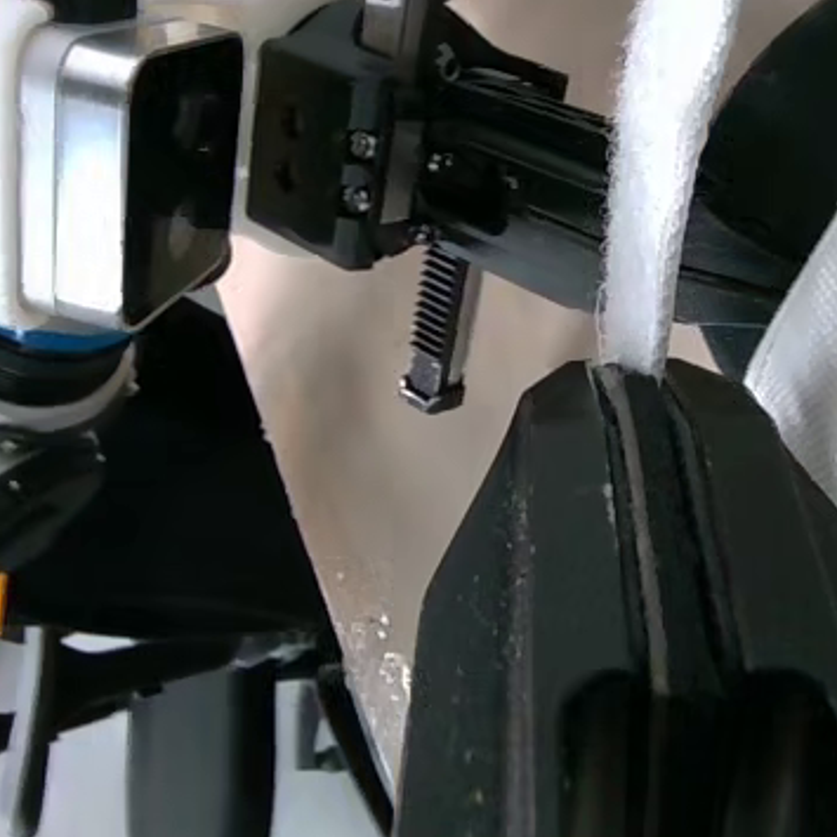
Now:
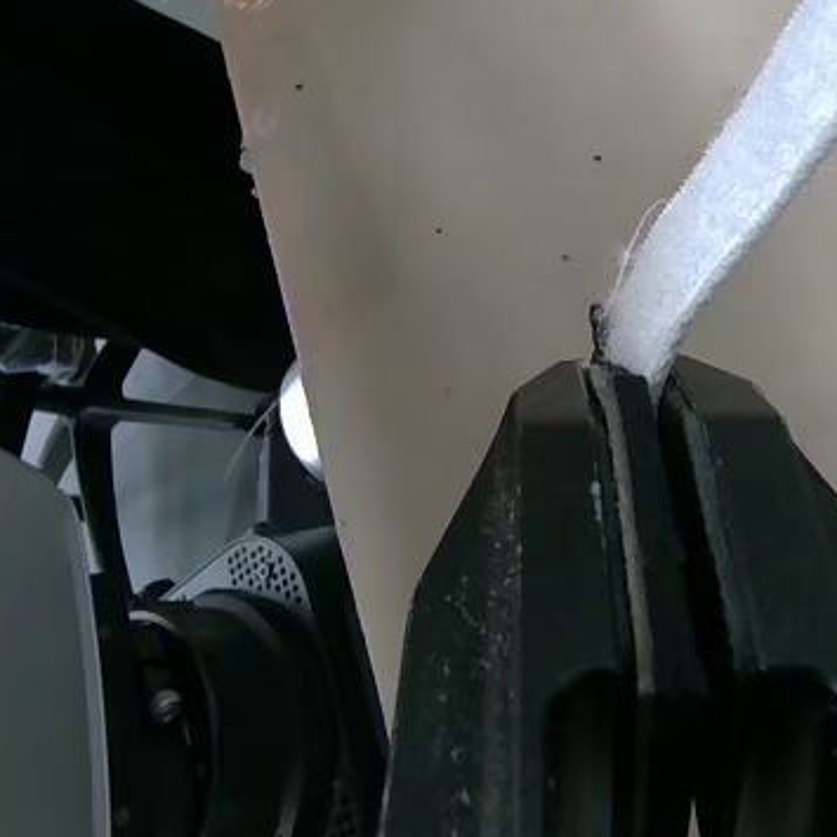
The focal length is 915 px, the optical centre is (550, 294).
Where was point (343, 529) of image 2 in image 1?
out of view
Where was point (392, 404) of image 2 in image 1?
out of view
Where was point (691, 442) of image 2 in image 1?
on the gripper
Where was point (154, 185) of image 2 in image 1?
hidden
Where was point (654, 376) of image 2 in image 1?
on the gripper
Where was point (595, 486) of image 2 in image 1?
on the gripper
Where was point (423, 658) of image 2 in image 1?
on the gripper
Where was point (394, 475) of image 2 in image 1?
out of view
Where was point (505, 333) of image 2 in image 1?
out of view
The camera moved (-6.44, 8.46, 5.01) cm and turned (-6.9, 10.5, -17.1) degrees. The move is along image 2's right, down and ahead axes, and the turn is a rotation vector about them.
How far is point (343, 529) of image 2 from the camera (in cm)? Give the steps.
Same point in image 1: out of view, so can't triangulate
Estimated depth ~ 15.3 cm
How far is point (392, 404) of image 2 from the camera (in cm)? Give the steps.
Same point in image 1: out of view, so can't triangulate
Estimated depth ~ 15.4 cm
